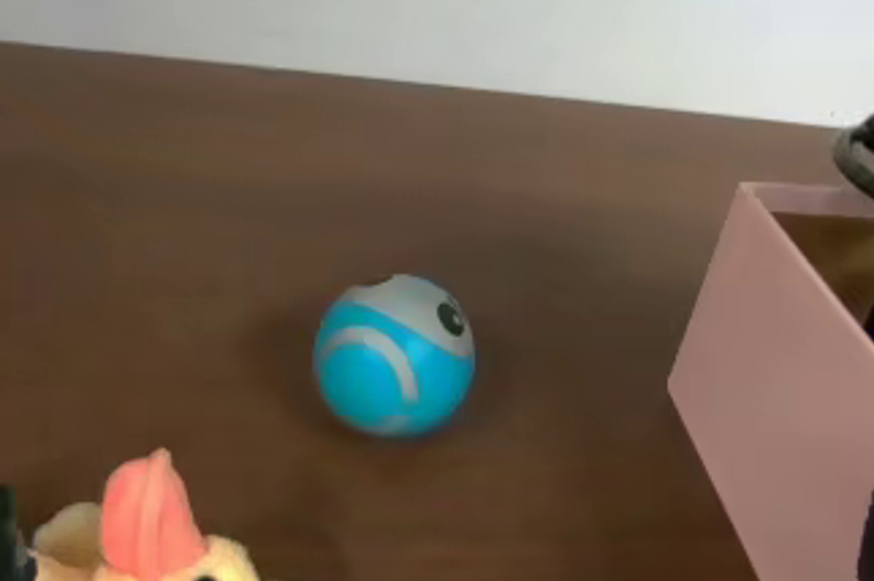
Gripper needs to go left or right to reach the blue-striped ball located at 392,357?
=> Left.
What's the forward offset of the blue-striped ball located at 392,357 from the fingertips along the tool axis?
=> 17.5 cm.
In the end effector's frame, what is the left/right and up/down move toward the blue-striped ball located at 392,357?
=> Left 2.1 cm / down 10.3 cm.
